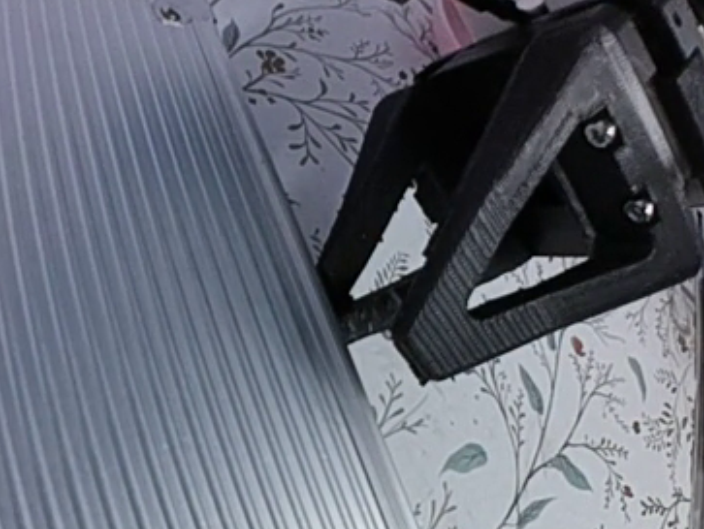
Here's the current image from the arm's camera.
the spot at (414, 163) depth (centimetres) = 19
the spot at (559, 136) depth (centimetres) = 13
the spot at (144, 508) depth estimate (centimetres) = 10
